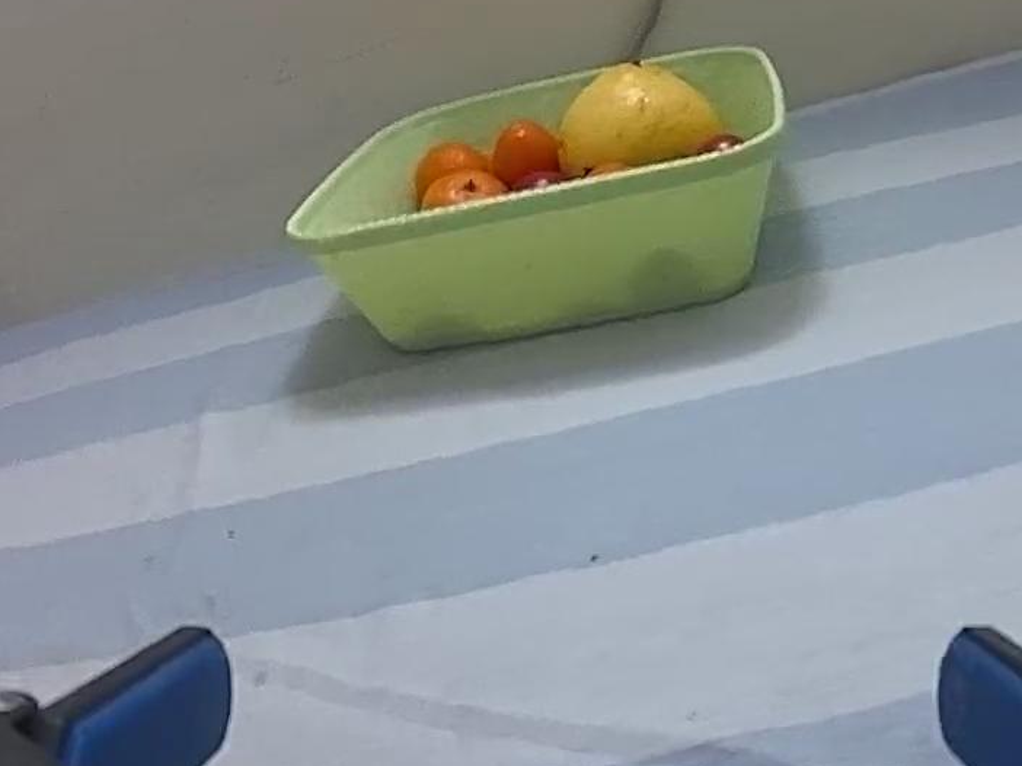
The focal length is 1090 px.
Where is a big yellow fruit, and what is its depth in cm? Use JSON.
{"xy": [641, 112], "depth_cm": 41.5}
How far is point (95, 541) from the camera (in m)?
0.333
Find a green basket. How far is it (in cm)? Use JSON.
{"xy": [664, 236], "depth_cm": 35.0}
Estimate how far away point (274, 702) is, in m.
0.250
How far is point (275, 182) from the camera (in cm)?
55.2
